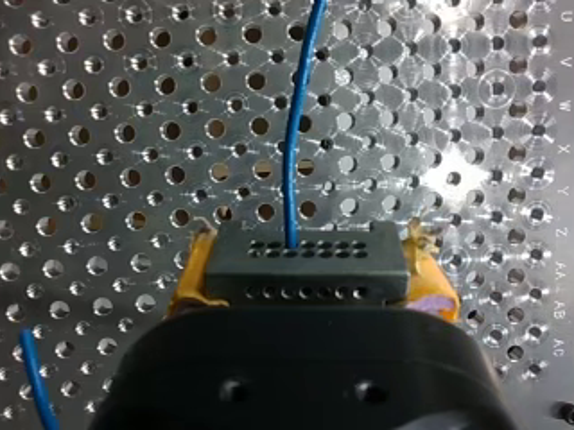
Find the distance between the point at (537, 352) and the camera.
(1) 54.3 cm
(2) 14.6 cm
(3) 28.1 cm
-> (3) 28.1 cm
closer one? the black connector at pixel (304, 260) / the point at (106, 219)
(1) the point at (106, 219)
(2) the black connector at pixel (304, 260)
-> (2) the black connector at pixel (304, 260)
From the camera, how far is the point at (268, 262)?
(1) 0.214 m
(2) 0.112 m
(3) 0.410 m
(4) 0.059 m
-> (2) 0.112 m
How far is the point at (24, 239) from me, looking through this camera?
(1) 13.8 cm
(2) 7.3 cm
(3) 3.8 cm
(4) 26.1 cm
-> (4) 26.1 cm
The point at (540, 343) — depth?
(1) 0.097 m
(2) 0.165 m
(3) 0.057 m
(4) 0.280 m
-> (4) 0.280 m
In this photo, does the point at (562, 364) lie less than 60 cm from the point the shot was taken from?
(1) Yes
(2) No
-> (1) Yes
